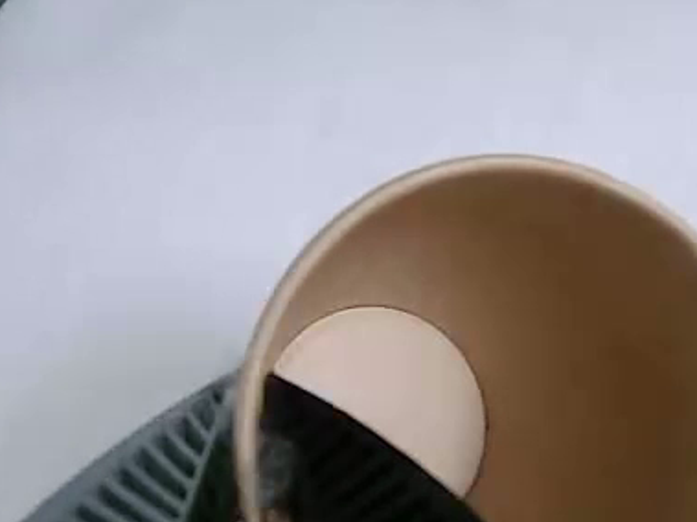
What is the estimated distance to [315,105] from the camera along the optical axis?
1.569 ft

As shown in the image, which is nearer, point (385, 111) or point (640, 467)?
point (640, 467)

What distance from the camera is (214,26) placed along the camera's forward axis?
536 mm

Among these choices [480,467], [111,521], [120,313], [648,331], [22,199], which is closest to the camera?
[111,521]

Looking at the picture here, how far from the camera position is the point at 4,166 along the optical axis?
1.638 ft

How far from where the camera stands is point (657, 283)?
0.15m

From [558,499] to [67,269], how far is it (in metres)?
0.34

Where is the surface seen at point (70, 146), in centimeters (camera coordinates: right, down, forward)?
(-16.9, -7.0, 49.8)

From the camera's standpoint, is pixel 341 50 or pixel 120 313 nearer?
pixel 120 313

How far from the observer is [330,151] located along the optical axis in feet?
1.50

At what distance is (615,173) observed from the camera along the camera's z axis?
1.352ft

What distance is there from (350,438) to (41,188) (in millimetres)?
414

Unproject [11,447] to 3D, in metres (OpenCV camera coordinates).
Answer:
(-0.158, 0.088, 0.387)

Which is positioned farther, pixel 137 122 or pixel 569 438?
pixel 137 122

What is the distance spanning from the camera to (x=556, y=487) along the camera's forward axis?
17.2 centimetres

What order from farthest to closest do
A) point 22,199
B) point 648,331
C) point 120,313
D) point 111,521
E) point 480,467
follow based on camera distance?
1. point 22,199
2. point 120,313
3. point 480,467
4. point 648,331
5. point 111,521

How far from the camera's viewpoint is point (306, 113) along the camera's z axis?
1.561 feet

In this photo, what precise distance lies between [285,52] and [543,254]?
0.38 m

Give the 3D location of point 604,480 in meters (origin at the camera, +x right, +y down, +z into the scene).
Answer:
(0.049, 0.042, 0.164)

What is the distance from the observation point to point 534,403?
0.18m

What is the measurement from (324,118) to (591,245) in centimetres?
33.2

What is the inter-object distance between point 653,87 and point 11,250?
357mm

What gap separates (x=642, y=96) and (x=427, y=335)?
11.57 inches
